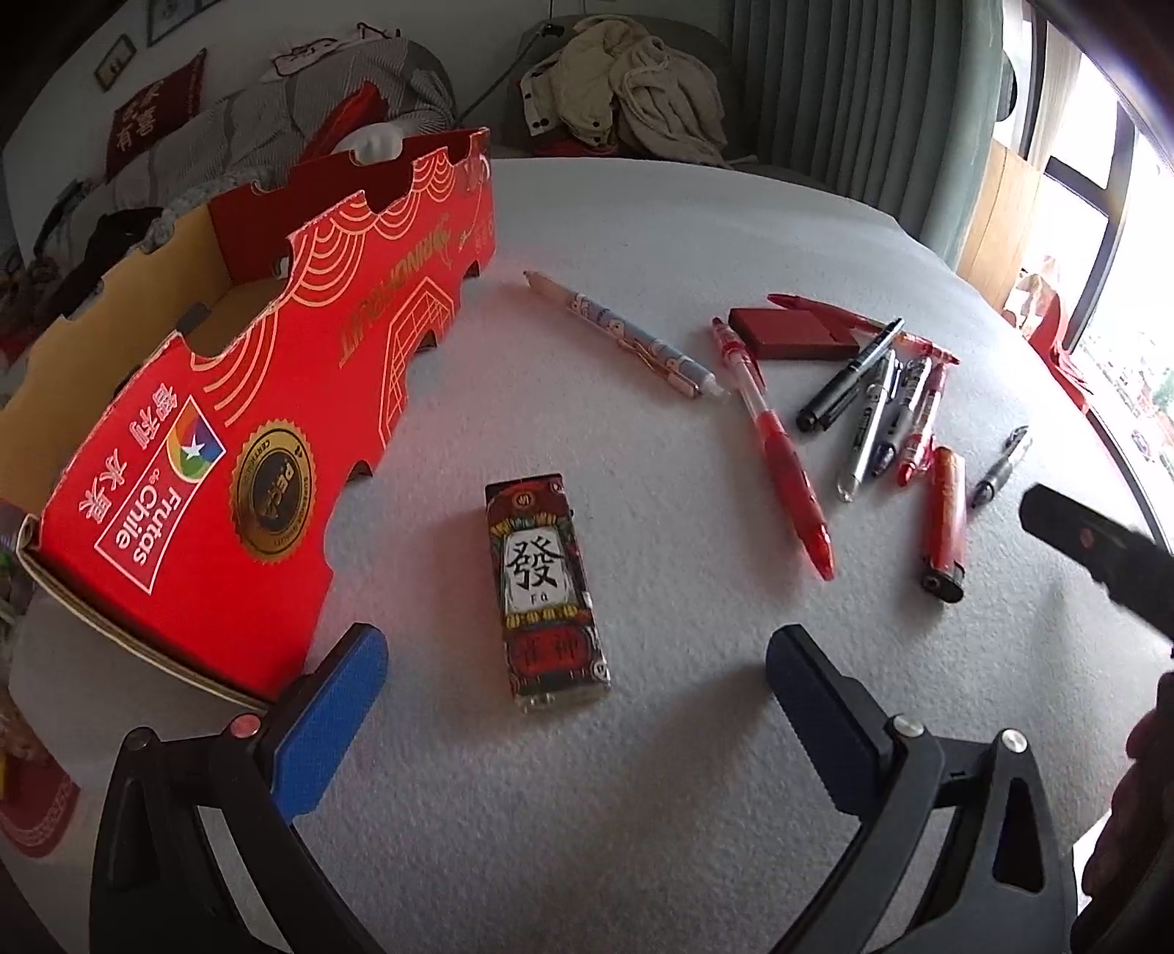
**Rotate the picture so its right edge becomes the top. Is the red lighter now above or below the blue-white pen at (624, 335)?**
Above

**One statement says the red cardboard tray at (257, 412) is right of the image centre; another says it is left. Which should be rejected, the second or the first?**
The first

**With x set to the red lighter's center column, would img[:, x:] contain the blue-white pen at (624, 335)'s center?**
No

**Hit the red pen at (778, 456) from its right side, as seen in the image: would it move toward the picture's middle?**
Yes

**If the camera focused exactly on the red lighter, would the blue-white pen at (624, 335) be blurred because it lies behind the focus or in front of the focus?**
Behind the focus

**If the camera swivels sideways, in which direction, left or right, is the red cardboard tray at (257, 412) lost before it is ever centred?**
Right

